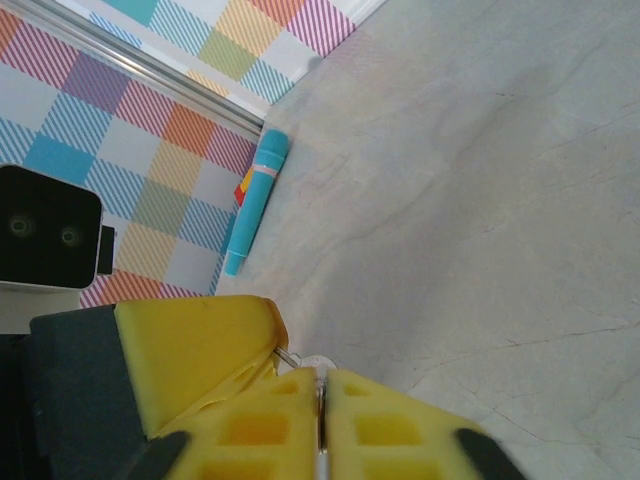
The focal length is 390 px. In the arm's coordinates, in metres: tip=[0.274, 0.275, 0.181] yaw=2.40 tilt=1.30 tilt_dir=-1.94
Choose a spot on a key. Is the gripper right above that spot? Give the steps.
Key: pixel (321, 398)
Going straight down, the gripper lands at: (624, 460)
Offset right in the picture: about 0.009 m (as if seen from straight overhead; perspective puts the point's pixel left of the landing spot)
Offset up in the picture: about -0.005 m (as if seen from straight overhead; perspective puts the point's pixel above the landing spot)
Picture right, in the arm's axes = (cos(yaw), sin(yaw)) = (cos(2.40), sin(2.40)) = (-0.737, 0.675)
Picture up, in the arm's axes = (-sin(yaw), cos(yaw)) = (-0.675, -0.737)
Move = offset right * picture right + offset up * picture up = 0.009 * (-0.737, 0.675) + (-0.005) * (-0.675, -0.737) = (-0.003, 0.010) m
Target = tip + move = (0.274, 0.275) + (-0.003, 0.010) = (0.271, 0.285) m
Distance to move = sqrt((-0.003)^2 + 0.010^2) = 0.010 m
Lined up (within 0.02 m)? 0.010 < 0.02, so yes
